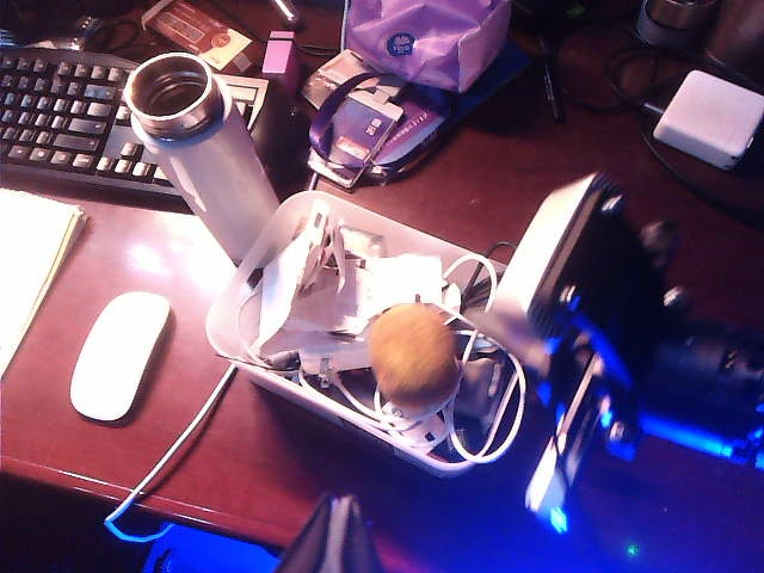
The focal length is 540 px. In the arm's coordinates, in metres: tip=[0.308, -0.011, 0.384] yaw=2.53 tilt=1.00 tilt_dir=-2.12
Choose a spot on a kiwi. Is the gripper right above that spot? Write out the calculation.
Kiwi: pixel (412, 356)
Where the gripper would land: (419, 562)
Offset right in the image ≈ 0.000 m
Offset up in the image ≈ 0.117 m
Image right, in the arm's axes = (cos(yaw), sin(yaw)) = (cos(2.53), sin(2.53)) = (-0.819, 0.574)
Image up, in the arm's axes = (-sin(yaw), cos(yaw)) = (-0.574, -0.819)
Move = offset right × image right + offset up × image up = 0.000 × (-0.819, 0.574) + 0.117 × (-0.574, -0.819) = (-0.067, -0.096) m
New position = tip + move = (0.308, -0.011) + (-0.067, -0.096) = (0.241, -0.107) m
Length of the move = √((-0.067)² + (-0.096)²) = 0.117 m
Lined up (within 0.02 m)? 0.117 ≥ 0.02, so no
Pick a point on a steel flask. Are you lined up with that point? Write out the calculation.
Steel flask: pixel (196, 143)
Where the gripper would land: (419, 562)
Offset right in the image ≈ -0.135 m
Offset up in the image ≈ 0.230 m
Image right, in the arm's axes = (cos(yaw), sin(yaw)) = (cos(2.53), sin(2.53)) = (-0.819, 0.574)
Image up, in the arm's axes = (-sin(yaw), cos(yaw)) = (-0.574, -0.819)
Move = offset right × image right + offset up × image up = -0.135 × (-0.819, 0.574) + 0.230 × (-0.574, -0.819) = (-0.021, -0.266) m
New position = tip + move = (0.308, -0.011) + (-0.021, -0.266) = (0.287, -0.277) m
Length of the move = √((-0.021)² + (-0.266)²) = 0.267 m
Lined up (within 0.02 m)? 0.267 ≥ 0.02, so no
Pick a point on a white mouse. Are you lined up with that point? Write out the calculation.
White mouse: pixel (119, 356)
Where the gripper would land: (419, 562)
Offset right in the image ≈ -0.257 m
Offset up in the image ≈ 0.153 m
Image right, in the arm's axes = (cos(yaw), sin(yaw)) = (cos(2.53), sin(2.53)) = (-0.819, 0.574)
Image up, in the arm's axes = (-sin(yaw), cos(yaw)) = (-0.574, -0.819)
Move = offset right × image right + offset up × image up = -0.257 × (-0.819, 0.574) + 0.153 × (-0.574, -0.819) = (0.123, -0.273) m
New position = tip + move = (0.308, -0.011) + (0.123, -0.273) = (0.431, -0.284) m
Length of the move = √(0.123² + (-0.273)²) = 0.299 m
Lined up (within 0.02 m)? 0.299 ≥ 0.02, so no
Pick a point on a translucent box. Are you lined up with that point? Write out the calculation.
Translucent box: pixel (239, 322)
Where the gripper would land: (419, 562)
Offset right in the image ≈ -0.137 m
Offset up in the image ≈ 0.160 m
Image right, in the arm's axes = (cos(yaw), sin(yaw)) = (cos(2.53), sin(2.53)) = (-0.819, 0.574)
Image up, in the arm's axes = (-sin(yaw), cos(yaw)) = (-0.574, -0.819)
Move = offset right × image right + offset up × image up = -0.137 × (-0.819, 0.574) + 0.160 × (-0.574, -0.819) = (0.020, -0.210) m
New position = tip + move = (0.308, -0.011) + (0.020, -0.210) = (0.328, -0.221) m
Length of the move = √(0.020² + (-0.210)²) = 0.211 m
Lined up (within 0.02 m)? 0.211 ≥ 0.02, so no
